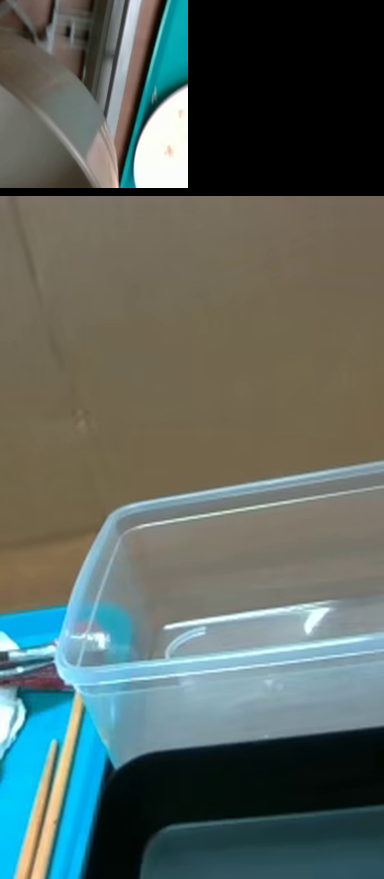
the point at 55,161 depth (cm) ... 13.6
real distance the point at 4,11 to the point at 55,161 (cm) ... 19.8
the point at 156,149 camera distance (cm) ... 35.3
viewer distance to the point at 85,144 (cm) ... 7.6
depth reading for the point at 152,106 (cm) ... 34.4
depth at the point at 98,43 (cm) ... 26.8
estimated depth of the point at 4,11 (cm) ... 29.4
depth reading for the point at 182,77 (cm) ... 34.6
